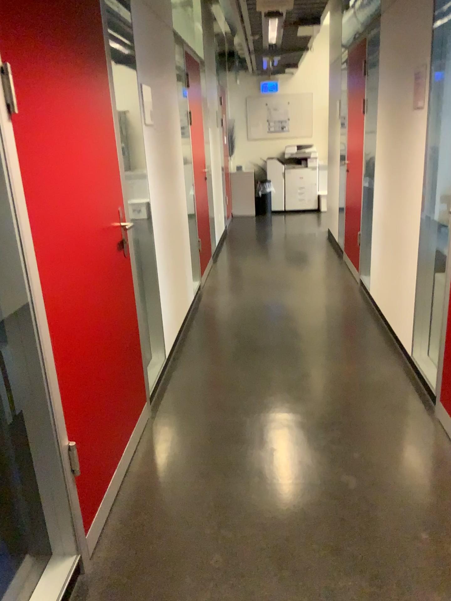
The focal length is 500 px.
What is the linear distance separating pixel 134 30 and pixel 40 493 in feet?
7.51

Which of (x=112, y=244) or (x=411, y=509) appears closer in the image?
(x=411, y=509)

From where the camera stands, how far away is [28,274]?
138cm

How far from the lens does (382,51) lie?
137 inches

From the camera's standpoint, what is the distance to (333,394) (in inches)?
110

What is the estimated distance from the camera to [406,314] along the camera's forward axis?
117 inches

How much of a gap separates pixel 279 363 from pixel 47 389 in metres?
1.91

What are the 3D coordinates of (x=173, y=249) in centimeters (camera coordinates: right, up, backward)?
(-36, 32, -351)

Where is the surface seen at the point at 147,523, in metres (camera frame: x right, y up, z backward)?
(-0.30, -0.89, -1.94)

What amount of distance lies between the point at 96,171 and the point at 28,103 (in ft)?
1.85

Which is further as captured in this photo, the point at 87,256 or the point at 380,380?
the point at 380,380

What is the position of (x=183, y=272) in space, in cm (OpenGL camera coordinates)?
(-33, 17, -397)

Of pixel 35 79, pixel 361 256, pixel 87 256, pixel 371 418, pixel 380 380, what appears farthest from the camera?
pixel 361 256

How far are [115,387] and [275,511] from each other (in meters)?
0.83

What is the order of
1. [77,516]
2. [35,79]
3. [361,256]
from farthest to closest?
[361,256]
[77,516]
[35,79]

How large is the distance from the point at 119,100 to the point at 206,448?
1.78 m

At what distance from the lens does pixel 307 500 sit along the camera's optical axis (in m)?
2.01

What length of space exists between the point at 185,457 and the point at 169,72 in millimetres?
2634

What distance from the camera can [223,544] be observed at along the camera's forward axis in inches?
71.7

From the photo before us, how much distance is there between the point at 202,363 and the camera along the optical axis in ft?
10.7

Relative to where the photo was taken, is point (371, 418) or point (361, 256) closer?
point (371, 418)

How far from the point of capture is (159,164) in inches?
124

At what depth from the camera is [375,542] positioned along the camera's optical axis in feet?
5.86
